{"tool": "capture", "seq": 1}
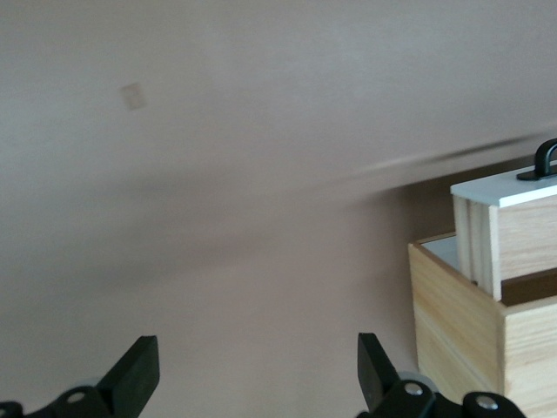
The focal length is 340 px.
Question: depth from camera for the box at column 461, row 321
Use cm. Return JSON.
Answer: {"value_cm": 41.1}

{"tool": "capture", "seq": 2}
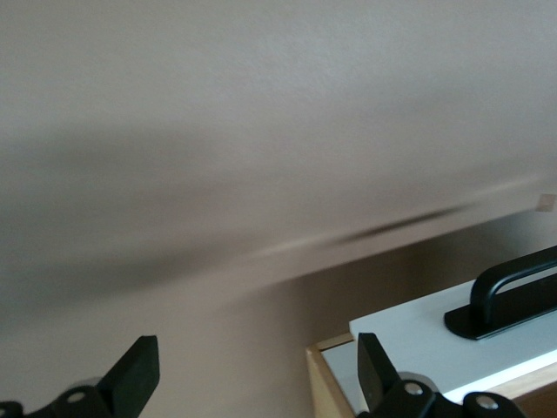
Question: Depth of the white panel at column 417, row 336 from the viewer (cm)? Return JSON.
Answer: {"value_cm": 23.0}

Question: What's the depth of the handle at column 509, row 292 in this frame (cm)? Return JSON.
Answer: {"value_cm": 24.5}

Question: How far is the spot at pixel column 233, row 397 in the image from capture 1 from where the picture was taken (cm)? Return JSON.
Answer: {"value_cm": 56.3}

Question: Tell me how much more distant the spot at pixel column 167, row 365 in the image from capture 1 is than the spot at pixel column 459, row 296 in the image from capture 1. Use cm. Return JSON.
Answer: {"value_cm": 12.7}

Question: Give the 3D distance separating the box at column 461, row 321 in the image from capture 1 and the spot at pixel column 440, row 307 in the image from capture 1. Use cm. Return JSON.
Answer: {"value_cm": 4.5}

